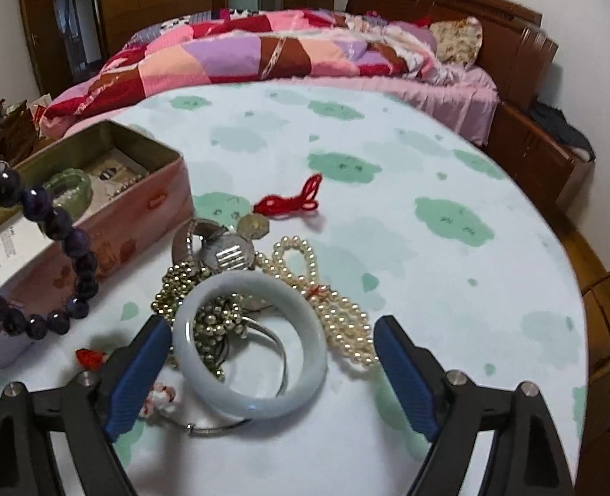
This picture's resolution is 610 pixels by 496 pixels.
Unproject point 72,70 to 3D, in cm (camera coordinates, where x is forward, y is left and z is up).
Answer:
(242.7, 311.1, 248.1)

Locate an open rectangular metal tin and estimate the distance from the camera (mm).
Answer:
(147,198), 159 mm

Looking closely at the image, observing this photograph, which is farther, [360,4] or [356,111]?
[360,4]

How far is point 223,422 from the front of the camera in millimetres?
113

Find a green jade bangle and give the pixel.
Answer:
[68,185]

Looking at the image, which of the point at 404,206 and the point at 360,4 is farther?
the point at 360,4

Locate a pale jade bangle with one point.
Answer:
[250, 346]

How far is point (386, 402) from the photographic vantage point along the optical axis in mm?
123

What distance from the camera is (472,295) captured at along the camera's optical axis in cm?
16.7

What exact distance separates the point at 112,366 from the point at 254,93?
37.5cm

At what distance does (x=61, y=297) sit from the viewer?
0.126m

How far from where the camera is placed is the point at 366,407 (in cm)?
12.2

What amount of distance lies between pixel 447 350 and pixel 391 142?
8.67 inches

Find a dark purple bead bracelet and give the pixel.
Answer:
[43, 250]

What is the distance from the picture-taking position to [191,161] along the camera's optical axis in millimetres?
247

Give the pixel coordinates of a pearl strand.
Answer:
(326, 297)

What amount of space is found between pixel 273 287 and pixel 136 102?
0.847 meters

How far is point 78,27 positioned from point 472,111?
5101 millimetres

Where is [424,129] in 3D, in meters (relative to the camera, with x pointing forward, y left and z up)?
(0.312, -0.151, 0.142)

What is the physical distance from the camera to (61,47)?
1991mm

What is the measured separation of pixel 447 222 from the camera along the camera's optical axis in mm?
211

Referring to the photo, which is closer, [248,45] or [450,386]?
[450,386]
